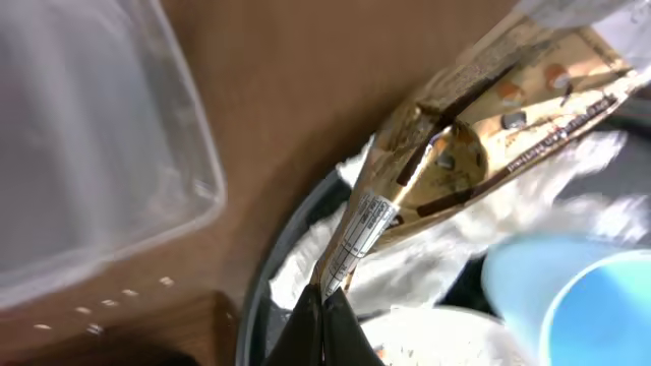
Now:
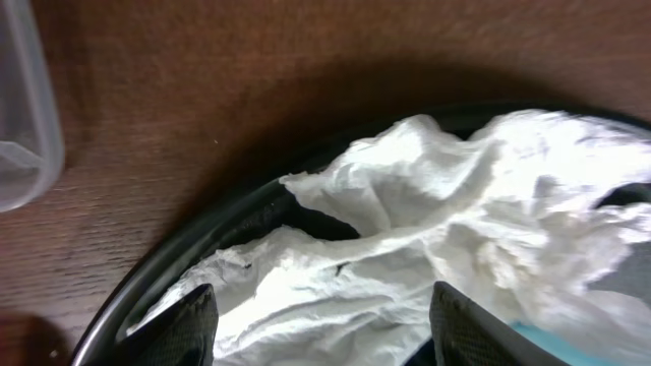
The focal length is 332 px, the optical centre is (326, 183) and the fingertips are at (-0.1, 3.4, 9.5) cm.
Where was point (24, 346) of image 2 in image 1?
[213, 314]
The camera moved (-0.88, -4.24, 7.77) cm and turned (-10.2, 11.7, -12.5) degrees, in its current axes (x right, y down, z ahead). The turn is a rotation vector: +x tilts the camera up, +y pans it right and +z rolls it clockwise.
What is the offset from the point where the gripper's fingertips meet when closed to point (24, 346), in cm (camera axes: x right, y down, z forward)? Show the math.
In image 1: (213, 314)
Lens distortion: small
Corrected for the turn = (213, 314) rotated by (10.2, -11.7, 12.5) degrees = (117, 224)
Disparity in y = 224 - 346 = -122 px
Pixels from centre = 224 - 183 = 41 px
Depth = (focal length * move down - pixels from centre * move ahead) / disparity = (332 * (-4.24) - 41 * 7.77) / (-122) = (-1407.68 - 318.57) / (-122) = -1726.25 / (-122) = 14.1 cm
Right of the camera = (x - centre x) * depth / focal length = (24 - 326) * 14.1 / 332 = -12.8 cm
Down from the camera = (y - centre y) * depth / focal length = (346 - 183) * 14.1 / 332 = 6.9 cm
Offset = (right, down, depth) - fingertips = (-12.8, 6.9, 14.1) - (-0.1, 3.4, 9.5) = (-12.7, 3.5, 4.6) cm
Would closing now pinch that exact spot? no
